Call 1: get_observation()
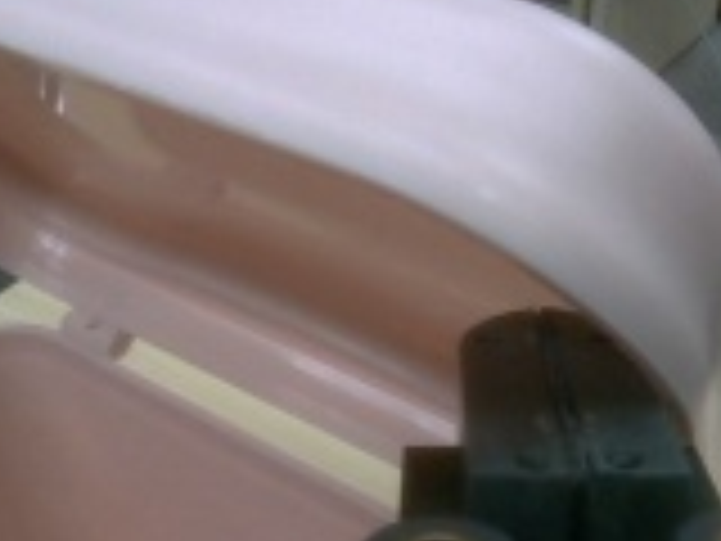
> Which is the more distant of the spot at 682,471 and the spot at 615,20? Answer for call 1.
The spot at 615,20
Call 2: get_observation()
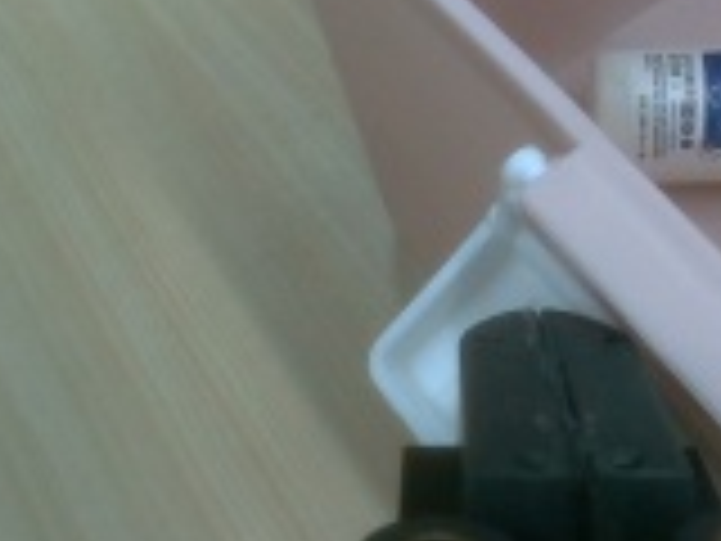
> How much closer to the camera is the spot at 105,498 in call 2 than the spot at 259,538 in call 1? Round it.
5 centimeters
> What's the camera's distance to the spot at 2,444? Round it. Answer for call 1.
31 centimeters
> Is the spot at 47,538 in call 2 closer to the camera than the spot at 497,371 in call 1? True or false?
False
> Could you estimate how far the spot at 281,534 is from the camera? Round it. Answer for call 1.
27 centimeters
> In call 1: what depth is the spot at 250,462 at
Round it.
26 centimeters
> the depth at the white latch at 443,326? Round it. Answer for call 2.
10 centimeters
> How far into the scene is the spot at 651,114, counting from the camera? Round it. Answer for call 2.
21 centimeters
